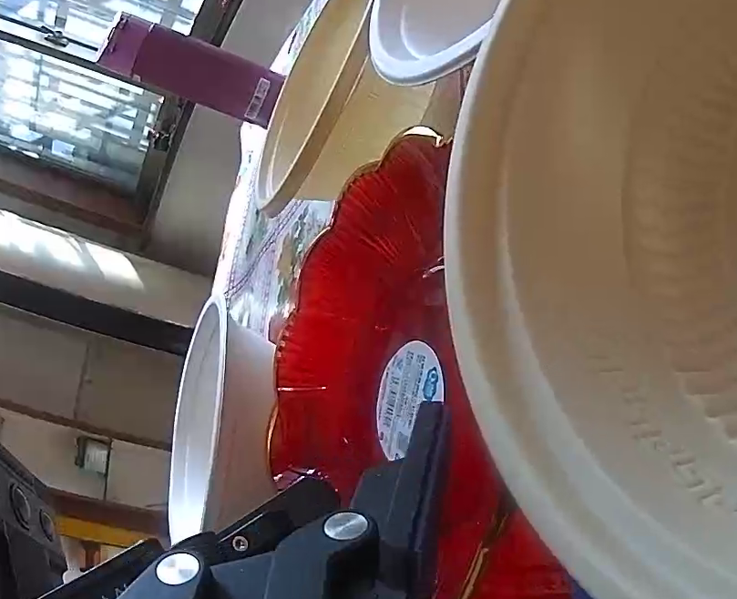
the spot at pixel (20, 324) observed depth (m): 1.939
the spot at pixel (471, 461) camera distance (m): 0.149
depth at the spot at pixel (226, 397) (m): 0.224
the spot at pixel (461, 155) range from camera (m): 0.096
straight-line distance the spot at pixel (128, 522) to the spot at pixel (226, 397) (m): 2.077
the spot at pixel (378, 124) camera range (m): 0.219
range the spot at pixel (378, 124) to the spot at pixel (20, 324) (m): 2.237
